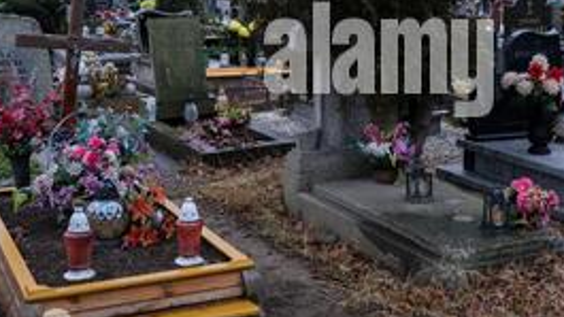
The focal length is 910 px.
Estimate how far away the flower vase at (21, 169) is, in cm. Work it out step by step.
Edge pixels: (20, 151), (20, 188)
Actual span ≈ 29.7 cm
Span in the image = 188 - 151 = 37 px
Distance = focal length * actual span / span in the image = 910 * 29.7 / 37 = 730.5 cm
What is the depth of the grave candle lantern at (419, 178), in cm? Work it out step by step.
Edge pixels: (419, 159), (419, 202)
Actual span ≈ 31.0 cm
Span in the image = 202 - 159 = 43 px
Distance = focal length * actual span / span in the image = 910 * 31.0 / 43 = 656.0 cm
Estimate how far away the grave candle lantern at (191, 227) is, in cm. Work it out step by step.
Edge pixels: (186, 196), (189, 267)
Actual span ≈ 38.4 cm
Span in the image = sqrt((189 - 186)^2 + (267 - 196)^2) = 71 px
Distance = focal length * actual span / span in the image = 910 * 38.4 / 71 = 492.2 cm
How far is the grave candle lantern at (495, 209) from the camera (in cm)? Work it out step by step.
Edge pixels: (495, 188), (495, 229)
Actual span ≈ 26.6 cm
Span in the image = 229 - 188 = 41 px
Distance = focal length * actual span / span in the image = 910 * 26.6 / 41 = 590.4 cm
